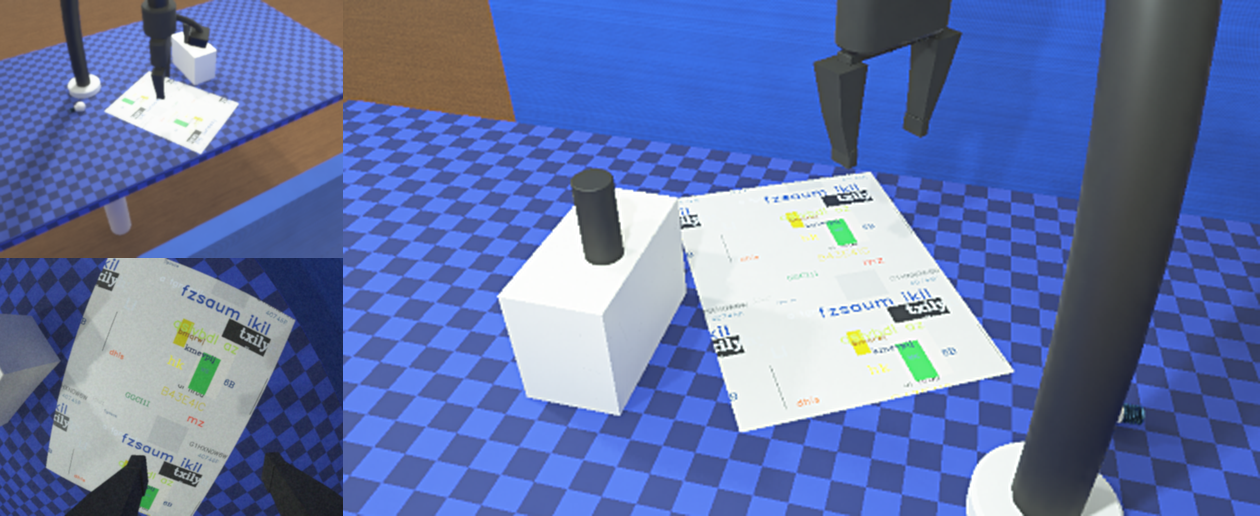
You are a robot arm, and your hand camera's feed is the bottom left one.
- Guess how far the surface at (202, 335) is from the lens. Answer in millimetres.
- Around 223mm.
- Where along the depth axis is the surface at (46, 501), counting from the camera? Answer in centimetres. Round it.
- Close to 29cm.
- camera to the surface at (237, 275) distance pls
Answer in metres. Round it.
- It's about 0.21m away.
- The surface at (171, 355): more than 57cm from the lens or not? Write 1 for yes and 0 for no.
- 0
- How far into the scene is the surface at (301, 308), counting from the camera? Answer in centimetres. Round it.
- It's roughly 75cm from the lens.
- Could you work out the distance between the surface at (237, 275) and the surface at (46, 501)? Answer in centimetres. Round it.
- I get 40cm.
